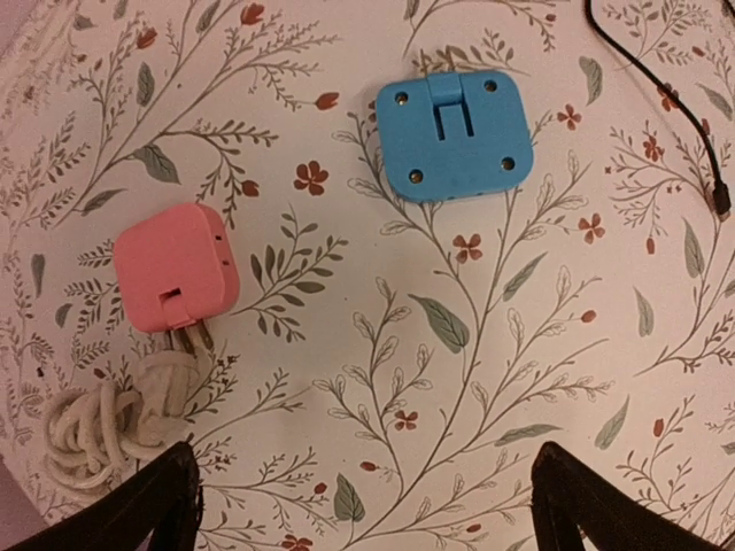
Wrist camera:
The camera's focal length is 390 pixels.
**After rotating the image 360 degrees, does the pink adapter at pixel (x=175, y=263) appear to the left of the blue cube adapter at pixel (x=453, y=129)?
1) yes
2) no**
1

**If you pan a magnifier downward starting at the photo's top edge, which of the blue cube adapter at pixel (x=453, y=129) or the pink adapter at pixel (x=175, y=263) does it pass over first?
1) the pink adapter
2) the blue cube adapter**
2

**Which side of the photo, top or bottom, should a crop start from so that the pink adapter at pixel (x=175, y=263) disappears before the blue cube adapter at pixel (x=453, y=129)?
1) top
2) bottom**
2

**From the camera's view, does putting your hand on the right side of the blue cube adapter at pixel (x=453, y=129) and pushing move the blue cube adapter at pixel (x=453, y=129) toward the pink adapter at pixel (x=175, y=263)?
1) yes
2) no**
1

